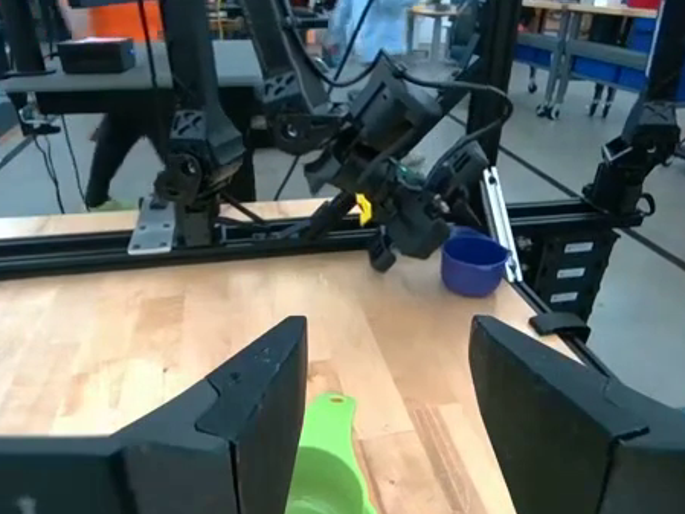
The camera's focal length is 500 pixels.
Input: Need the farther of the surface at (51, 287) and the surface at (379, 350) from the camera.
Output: the surface at (51, 287)
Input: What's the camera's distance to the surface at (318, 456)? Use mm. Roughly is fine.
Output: 257 mm
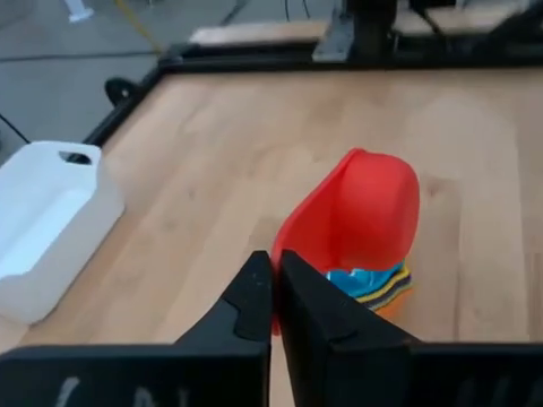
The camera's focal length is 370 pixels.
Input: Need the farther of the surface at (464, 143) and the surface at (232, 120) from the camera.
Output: the surface at (232, 120)
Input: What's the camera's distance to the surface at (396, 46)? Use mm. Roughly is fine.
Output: 530 mm
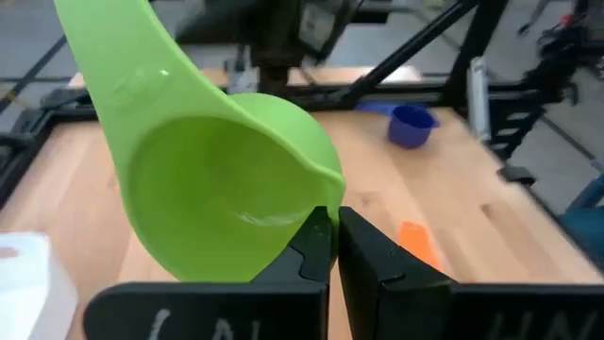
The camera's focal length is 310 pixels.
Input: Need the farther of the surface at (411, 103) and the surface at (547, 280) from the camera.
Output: the surface at (411, 103)
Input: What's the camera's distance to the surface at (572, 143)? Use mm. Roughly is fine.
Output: 2077 mm
